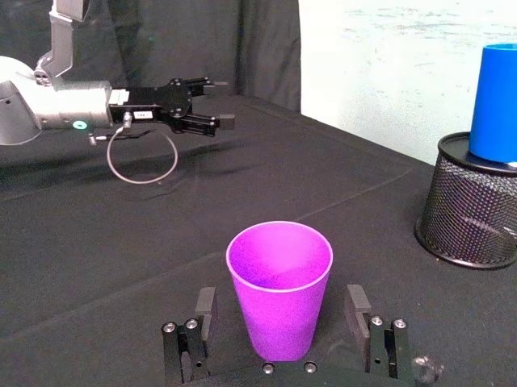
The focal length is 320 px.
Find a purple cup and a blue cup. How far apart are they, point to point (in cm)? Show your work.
Purple cup: at (279, 261), depth ≈ 23.1 cm
Blue cup: at (494, 121), depth ≈ 24.0 cm
Difference across the image ≈ 19.6 cm
Depth difference = 24.0 - 23.1 = 0.9 cm
Distance = √(difference across the image² + depth difference²) = √(19.6² + 0.9²) = 19.6 cm
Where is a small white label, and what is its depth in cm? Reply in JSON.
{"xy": [139, 114], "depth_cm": 38.8}
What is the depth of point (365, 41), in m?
0.846
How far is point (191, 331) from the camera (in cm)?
13.6
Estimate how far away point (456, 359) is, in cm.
21.1
